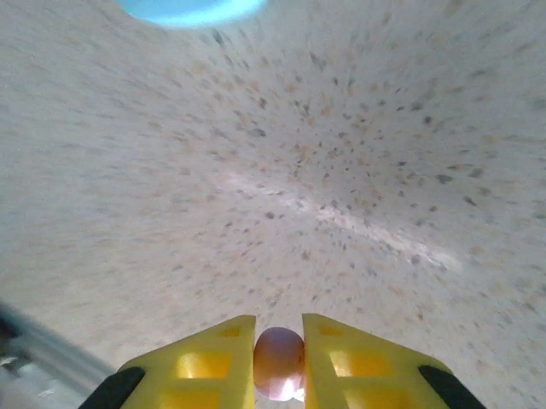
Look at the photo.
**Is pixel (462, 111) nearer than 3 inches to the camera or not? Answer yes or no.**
no

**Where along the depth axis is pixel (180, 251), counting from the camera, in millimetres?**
182 millimetres

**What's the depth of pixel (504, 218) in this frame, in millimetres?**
112 millimetres

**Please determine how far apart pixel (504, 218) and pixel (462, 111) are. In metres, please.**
0.040 metres

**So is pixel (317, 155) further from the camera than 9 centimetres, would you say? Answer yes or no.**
yes

